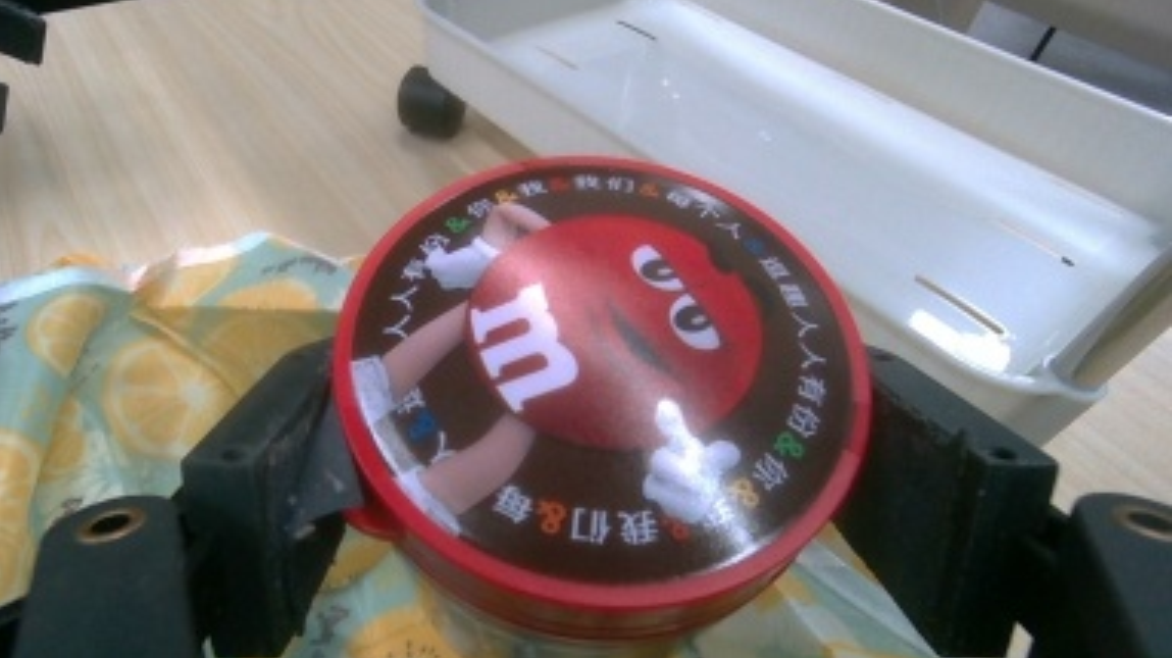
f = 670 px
The breadth of the red candy tin at pixel (601, 381) is about 6.2 cm.
In this image, the depth of the red candy tin at pixel (601, 381) is roughly 7.8 cm.
